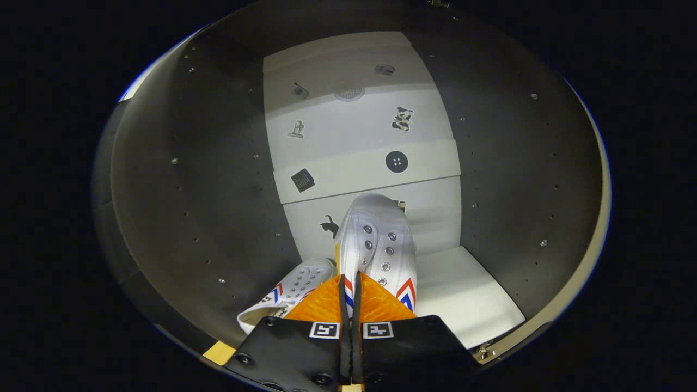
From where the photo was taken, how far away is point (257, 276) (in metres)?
0.202

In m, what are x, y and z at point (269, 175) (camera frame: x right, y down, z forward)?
(-0.152, -0.058, 0.295)

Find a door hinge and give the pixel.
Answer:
(486, 353)

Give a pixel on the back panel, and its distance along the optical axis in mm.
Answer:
(359,130), 283 mm

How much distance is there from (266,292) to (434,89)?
48.8 centimetres

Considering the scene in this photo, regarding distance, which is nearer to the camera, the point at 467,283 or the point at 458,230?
the point at 467,283

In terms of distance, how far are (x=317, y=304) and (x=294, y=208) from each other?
25.6cm

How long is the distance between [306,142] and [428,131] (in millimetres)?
217

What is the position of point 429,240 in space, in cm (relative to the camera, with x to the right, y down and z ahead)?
(14.9, 8.3, 32.0)

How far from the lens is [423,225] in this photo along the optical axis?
312 mm

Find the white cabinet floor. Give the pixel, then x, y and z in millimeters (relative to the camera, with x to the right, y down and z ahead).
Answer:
(468, 296), at (156, 147, 172)

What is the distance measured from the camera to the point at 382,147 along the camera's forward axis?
28.6cm

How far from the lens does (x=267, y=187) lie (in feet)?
0.933

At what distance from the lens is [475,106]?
164mm

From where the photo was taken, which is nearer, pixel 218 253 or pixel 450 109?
pixel 218 253

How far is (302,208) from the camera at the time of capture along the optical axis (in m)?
0.323

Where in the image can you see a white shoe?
(378, 234)

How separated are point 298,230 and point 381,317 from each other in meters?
0.285

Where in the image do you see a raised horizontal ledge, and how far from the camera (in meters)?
[348,174], 0.301 meters

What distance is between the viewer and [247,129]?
0.235 m

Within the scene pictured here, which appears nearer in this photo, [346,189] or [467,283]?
[467,283]

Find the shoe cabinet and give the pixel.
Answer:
(207, 180)

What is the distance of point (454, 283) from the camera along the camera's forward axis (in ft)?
0.688
